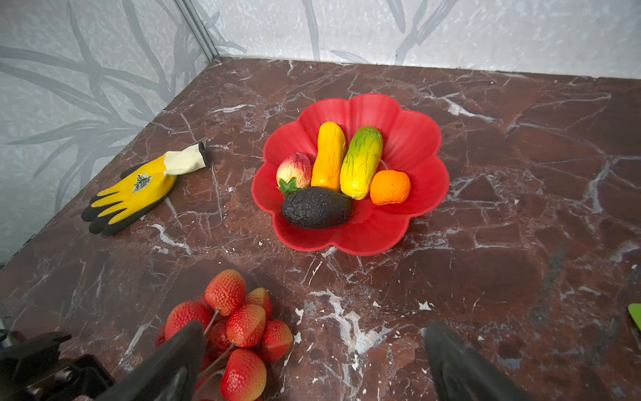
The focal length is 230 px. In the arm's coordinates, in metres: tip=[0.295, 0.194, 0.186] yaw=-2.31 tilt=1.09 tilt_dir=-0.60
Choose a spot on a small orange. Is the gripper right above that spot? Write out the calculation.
Small orange: at (390, 182)
Spot straight below the gripper: (352, 352)
Gap right in the image: about 0.068 m
Gap up in the image: about 0.157 m
Image right, in the arm's axes = (cos(yaw), sin(yaw)) = (cos(-2.31), sin(-2.31)) = (-0.674, -0.739)
Image up, in the arm's axes = (-sin(yaw), cos(yaw)) = (0.739, -0.674)
Move = gap right * image right + gap up * image up = 0.068 * (-0.674, -0.739) + 0.157 * (0.739, -0.674) = (0.070, -0.156) m
Target = tip + move = (0.295, 0.194) + (0.070, -0.156) = (0.365, 0.038) m
Length of the move = sqrt(0.070^2 + (-0.156)^2) = 0.171 m
Lined up (within 0.02 m)? 0.171 >= 0.02, so no
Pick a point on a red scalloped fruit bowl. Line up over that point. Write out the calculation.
Red scalloped fruit bowl: at (375, 229)
Spot straight below the gripper: (352, 352)
Gap right in the image: about 0.043 m
Gap up in the image: about 0.120 m
Image right, in the arm's axes = (cos(yaw), sin(yaw)) = (cos(-2.31), sin(-2.31)) = (-0.674, -0.739)
Image up, in the arm's axes = (-sin(yaw), cos(yaw)) = (0.739, -0.674)
Move = gap right * image right + gap up * image up = 0.043 * (-0.674, -0.739) + 0.120 * (0.739, -0.674) = (0.060, -0.113) m
Target = tip + move = (0.295, 0.194) + (0.060, -0.113) = (0.355, 0.081) m
Length of the move = sqrt(0.060^2 + (-0.113)^2) = 0.128 m
Lined up before the move (within 0.02 m)? 0.128 >= 0.02, so no
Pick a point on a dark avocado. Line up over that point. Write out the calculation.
Dark avocado: at (314, 208)
Spot straight below the gripper: (352, 352)
Gap right in the image: about -0.024 m
Gap up in the image: about 0.134 m
Image right, in the arm's axes = (cos(yaw), sin(yaw)) = (cos(-2.31), sin(-2.31)) = (-0.674, -0.739)
Image up, in the arm's axes = (-sin(yaw), cos(yaw)) = (0.739, -0.674)
Move = gap right * image right + gap up * image up = -0.024 * (-0.674, -0.739) + 0.134 * (0.739, -0.674) = (0.115, -0.073) m
Target = tip + move = (0.295, 0.194) + (0.115, -0.073) = (0.410, 0.121) m
Length of the move = sqrt(0.115^2 + (-0.073)^2) = 0.136 m
Lined up before the move (within 0.02 m)? 0.136 >= 0.02, so no
